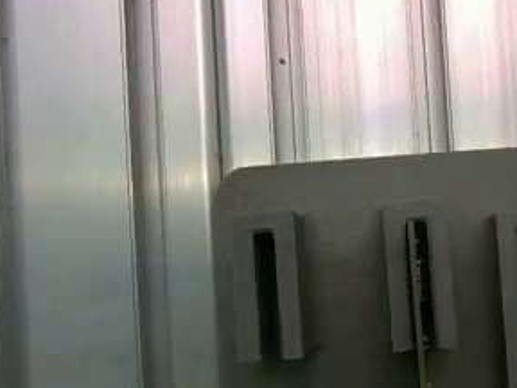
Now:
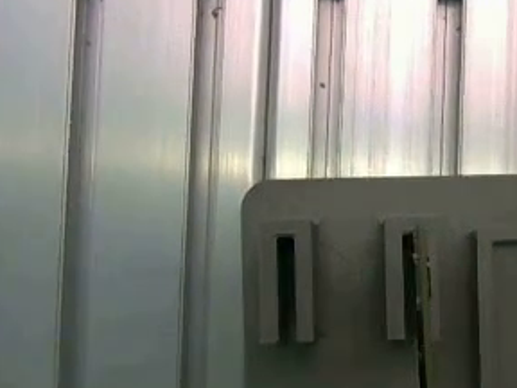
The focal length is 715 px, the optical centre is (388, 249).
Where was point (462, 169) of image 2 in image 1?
[456, 146]
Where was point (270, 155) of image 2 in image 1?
[226, 151]
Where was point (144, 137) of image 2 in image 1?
[76, 142]
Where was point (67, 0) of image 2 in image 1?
out of view
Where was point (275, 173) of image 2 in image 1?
[234, 170]
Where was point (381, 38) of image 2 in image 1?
out of view
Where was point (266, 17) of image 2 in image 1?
out of view
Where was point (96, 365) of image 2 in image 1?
out of view
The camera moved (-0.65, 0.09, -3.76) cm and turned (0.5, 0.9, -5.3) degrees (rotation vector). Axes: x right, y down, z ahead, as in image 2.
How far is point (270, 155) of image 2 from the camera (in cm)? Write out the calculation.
Match in image 1: (226, 151)
Lens distortion: small
With the camera's turn undone = (226, 151) rotated by (-0.5, -0.9, 5.3) degrees = (224, 142)
Parallax in x = 224 - 270 = -46 px
Pixels from centre = 224 - 388 = -164 px
Depth = (focal length · move right - pixels from centre · move ahead) / parallax = (715 · (-0.65) - (-164) · (-3.76)) / (-46) = (-464.75 - 616.64) / (-46) = -1081.39 / (-46) = 23.5 cm
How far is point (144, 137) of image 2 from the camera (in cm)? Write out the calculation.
Match in image 1: (76, 142)
Lens distortion: small
With the camera's turn undone = (76, 142) rotated by (-0.5, -0.9, 5.3) degrees = (74, 119)
Parallax in x = 74 - 144 = -70 px
Pixels from centre = 74 - 388 = -314 px
Depth = (focal length · move right - pixels from centre · move ahead) / parallax = (715 · (-0.65) - (-314) · (-3.76)) / (-70) = (-464.75 - 1180.64) / (-70) = -1645.39 / (-70) = 23.5 cm
